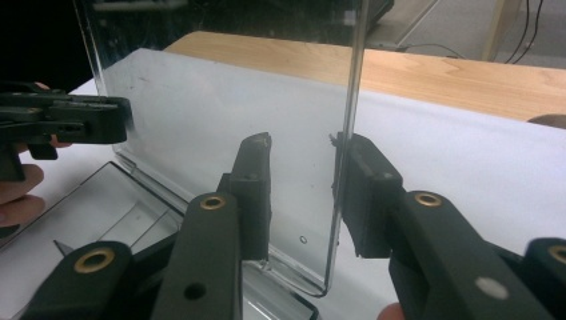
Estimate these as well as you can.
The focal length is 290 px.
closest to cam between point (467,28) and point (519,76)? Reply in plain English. Between point (467,28) and point (519,76), the lens is nearest to point (519,76).
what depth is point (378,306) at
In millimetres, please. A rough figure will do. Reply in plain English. In this image, the depth of point (378,306) is roughly 145 mm.
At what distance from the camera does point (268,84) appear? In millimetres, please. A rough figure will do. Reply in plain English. Seen from the camera, point (268,84) lies at a depth of 95 mm.
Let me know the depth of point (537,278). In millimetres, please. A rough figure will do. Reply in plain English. From the viewpoint of this photo, point (537,278) is 58 mm away.
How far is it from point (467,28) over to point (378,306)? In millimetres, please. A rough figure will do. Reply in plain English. The straight-line distance between point (467,28) and point (378,306) is 1794 mm.
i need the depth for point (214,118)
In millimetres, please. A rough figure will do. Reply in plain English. Along the camera's viewing axis, point (214,118) is 123 mm out.
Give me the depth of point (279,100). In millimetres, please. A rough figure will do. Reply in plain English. Along the camera's viewing axis, point (279,100) is 94 mm out.
